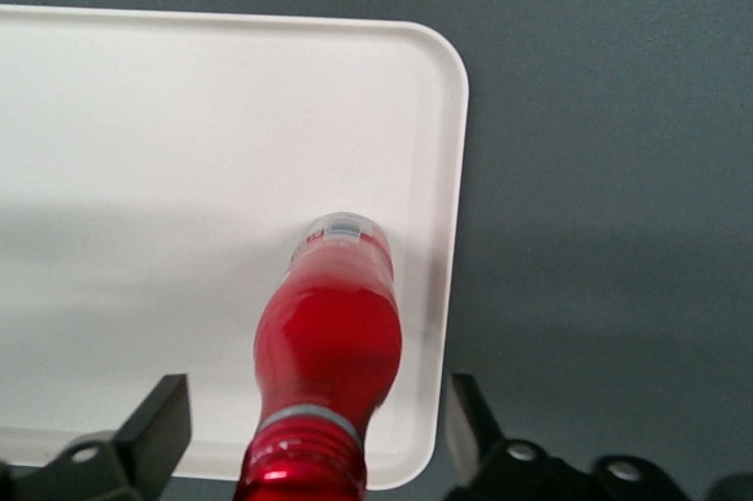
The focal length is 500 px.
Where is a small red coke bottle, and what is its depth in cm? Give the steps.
Position in the image: (327, 335)
Opposite edges: (256, 366), (392, 385)
Apparent size = √((392 - 256)² + (385 - 366)²) = 137 px
Physical size ≈ 4.0 cm
Distance from the camera = focal length · physical size / apparent size = 500 · 4.0 / 137 = 14.6 cm
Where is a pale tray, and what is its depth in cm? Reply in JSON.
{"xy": [117, 166], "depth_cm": 27.8}
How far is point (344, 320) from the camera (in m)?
0.14
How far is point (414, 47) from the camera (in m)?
0.26
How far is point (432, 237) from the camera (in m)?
0.28
